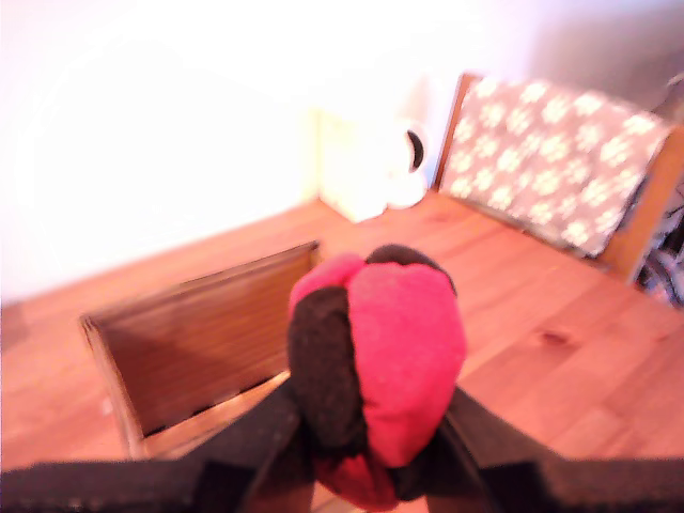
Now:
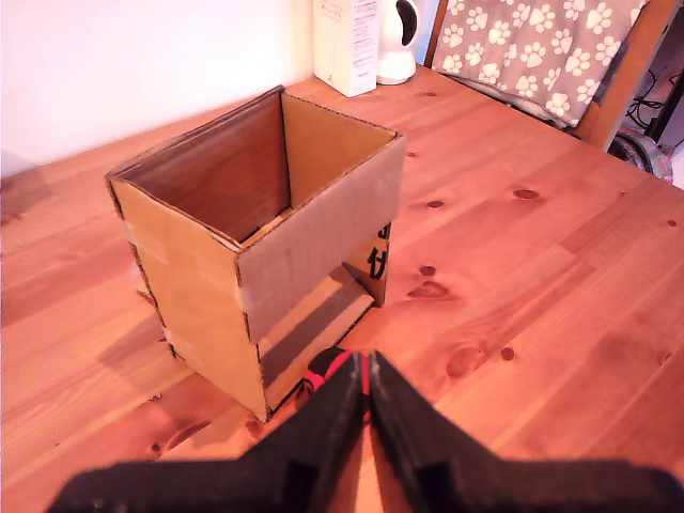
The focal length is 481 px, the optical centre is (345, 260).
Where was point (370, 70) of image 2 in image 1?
[378, 198]
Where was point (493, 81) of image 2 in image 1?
[504, 207]
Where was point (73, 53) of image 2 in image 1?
[67, 188]
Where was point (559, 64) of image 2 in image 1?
[574, 194]
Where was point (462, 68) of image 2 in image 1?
[471, 193]
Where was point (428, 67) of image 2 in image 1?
[435, 191]
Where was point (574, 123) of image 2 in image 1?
[594, 254]
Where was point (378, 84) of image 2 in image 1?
[386, 209]
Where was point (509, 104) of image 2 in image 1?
[521, 230]
